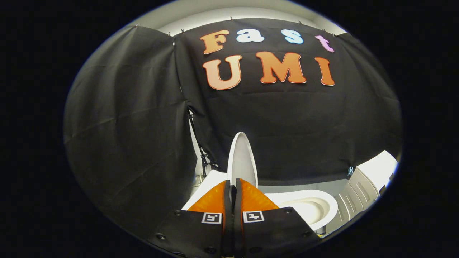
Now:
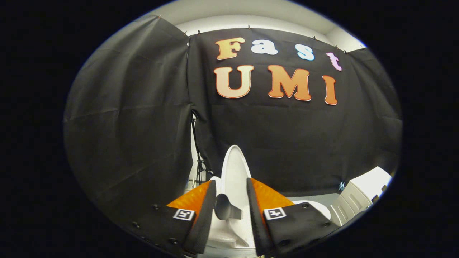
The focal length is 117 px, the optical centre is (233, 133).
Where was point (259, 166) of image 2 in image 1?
[262, 155]
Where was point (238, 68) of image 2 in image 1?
[226, 59]
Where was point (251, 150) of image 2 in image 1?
[253, 139]
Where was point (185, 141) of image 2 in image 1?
[185, 138]
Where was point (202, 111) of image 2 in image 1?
[198, 107]
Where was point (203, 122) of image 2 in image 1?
[201, 117]
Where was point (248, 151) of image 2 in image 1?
[250, 141]
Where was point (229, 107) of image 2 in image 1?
[224, 98]
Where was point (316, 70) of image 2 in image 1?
[307, 52]
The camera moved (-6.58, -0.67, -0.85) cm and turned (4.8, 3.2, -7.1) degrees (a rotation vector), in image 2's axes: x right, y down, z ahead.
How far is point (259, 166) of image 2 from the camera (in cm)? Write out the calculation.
In image 1: (262, 155)
Lens distortion: too large to triangulate
Depth ~ 113.1 cm
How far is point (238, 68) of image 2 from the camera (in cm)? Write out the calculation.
In image 1: (226, 59)
Lens distortion: too large to triangulate
Depth ~ 89.7 cm
